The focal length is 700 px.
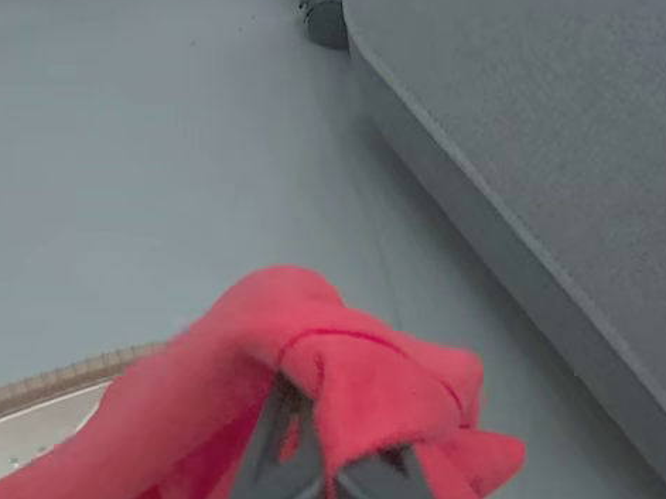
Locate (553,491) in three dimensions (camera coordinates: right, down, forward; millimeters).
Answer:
(161, 175, 483)

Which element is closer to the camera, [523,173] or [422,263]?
[523,173]

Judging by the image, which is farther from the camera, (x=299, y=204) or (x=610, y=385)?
(x=299, y=204)

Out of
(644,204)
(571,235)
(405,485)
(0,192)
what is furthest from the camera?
(0,192)

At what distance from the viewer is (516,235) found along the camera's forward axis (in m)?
0.464

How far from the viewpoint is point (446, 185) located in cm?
52.3

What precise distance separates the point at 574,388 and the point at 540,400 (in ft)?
0.110

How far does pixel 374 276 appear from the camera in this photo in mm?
565

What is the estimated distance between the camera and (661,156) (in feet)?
1.159

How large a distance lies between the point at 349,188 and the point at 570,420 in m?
0.267

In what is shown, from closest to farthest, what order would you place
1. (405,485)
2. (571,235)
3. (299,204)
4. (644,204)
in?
1. (405,485)
2. (644,204)
3. (571,235)
4. (299,204)

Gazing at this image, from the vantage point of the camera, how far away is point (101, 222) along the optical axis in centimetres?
53.6

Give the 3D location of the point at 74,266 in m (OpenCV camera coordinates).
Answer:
(-0.188, 0.013, 0.509)

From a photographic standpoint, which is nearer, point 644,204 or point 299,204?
point 644,204

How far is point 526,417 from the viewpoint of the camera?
51.6 cm

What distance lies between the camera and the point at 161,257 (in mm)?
530

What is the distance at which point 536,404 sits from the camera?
20.63 inches

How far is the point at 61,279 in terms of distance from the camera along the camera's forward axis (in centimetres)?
50.1

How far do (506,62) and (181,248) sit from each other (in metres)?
0.273

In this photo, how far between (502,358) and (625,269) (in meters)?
0.171

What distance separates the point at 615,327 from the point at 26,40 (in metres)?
0.542

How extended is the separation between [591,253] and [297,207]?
26.0 cm

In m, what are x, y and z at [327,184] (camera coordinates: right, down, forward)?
(-0.003, -0.055, 0.610)
